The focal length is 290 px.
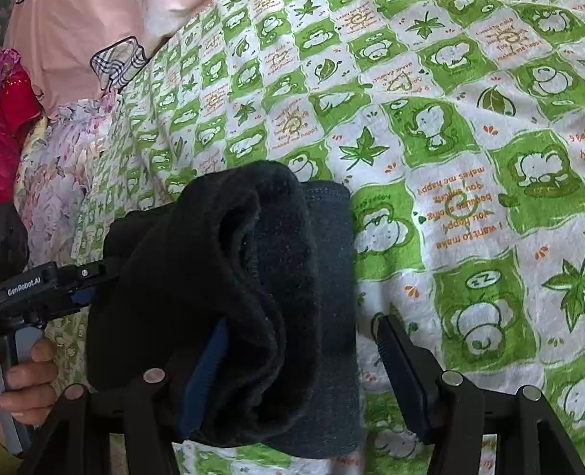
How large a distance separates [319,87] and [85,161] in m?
0.51

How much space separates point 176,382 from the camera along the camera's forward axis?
0.07 metres

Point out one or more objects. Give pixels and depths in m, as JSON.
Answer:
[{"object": "floral pillow", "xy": [63, 169], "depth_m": 0.445}]

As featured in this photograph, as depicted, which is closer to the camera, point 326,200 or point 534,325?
point 534,325

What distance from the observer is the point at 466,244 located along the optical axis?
0.10m

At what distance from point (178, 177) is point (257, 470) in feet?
0.82

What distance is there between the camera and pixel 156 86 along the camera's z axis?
1.122ft

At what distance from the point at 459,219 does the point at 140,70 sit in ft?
1.82

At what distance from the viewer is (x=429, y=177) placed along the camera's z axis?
0.12 metres

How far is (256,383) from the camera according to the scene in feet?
0.32

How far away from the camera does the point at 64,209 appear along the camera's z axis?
43.0 centimetres

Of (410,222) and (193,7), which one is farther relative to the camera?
(193,7)

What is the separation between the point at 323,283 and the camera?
12.0 centimetres

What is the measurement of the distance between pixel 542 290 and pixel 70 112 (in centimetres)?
84.7

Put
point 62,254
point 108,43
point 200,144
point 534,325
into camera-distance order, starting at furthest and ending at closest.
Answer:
1. point 62,254
2. point 108,43
3. point 200,144
4. point 534,325

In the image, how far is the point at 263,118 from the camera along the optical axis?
0.21m

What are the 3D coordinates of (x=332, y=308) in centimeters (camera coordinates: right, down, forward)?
(1.6, 3.0, 11.8)

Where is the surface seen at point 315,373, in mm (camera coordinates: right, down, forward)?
(9, 54, 107)
